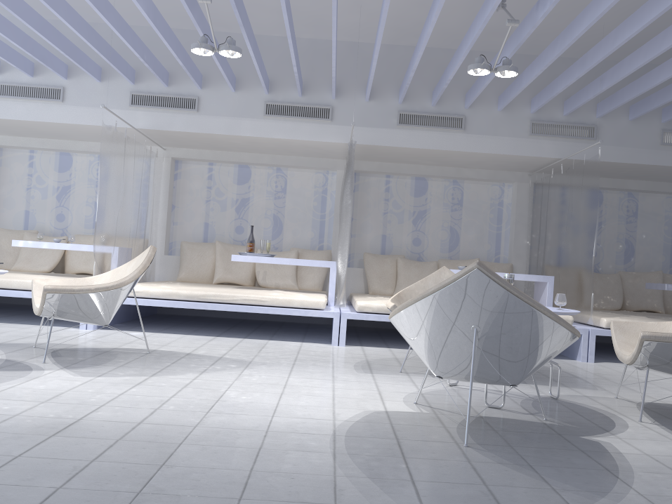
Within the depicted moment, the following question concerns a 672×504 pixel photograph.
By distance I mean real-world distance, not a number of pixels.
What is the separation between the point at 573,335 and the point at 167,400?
74.7 inches

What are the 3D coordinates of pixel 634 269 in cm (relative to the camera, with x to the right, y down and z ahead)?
(373, 22, 773)

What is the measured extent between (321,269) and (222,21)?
9.59 feet

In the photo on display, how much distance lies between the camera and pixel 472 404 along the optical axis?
3343mm

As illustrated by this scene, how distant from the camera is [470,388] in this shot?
8.47 feet

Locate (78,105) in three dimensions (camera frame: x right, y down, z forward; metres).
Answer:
(-2.68, -1.53, 6.54)

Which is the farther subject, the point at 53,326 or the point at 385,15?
the point at 53,326

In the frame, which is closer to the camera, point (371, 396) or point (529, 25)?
point (371, 396)

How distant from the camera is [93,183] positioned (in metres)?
7.72

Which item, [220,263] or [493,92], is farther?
[220,263]

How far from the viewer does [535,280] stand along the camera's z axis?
6297 millimetres

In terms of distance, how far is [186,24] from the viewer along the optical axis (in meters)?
6.44

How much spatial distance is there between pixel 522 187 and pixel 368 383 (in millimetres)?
4591

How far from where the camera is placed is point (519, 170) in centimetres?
743

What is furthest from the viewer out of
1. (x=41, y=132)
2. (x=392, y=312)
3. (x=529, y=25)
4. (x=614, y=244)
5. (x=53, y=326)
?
(x=614, y=244)

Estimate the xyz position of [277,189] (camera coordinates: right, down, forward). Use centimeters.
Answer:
(-72, -77, 773)

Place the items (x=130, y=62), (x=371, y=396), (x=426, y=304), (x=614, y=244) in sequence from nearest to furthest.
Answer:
1. (x=426, y=304)
2. (x=371, y=396)
3. (x=130, y=62)
4. (x=614, y=244)

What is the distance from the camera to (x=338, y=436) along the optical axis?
8.34 ft

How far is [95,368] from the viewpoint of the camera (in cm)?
367

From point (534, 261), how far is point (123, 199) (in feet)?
14.8

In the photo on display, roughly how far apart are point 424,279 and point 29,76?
185 inches

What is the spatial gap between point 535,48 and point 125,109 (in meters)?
4.30

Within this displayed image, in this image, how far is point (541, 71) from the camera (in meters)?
5.25
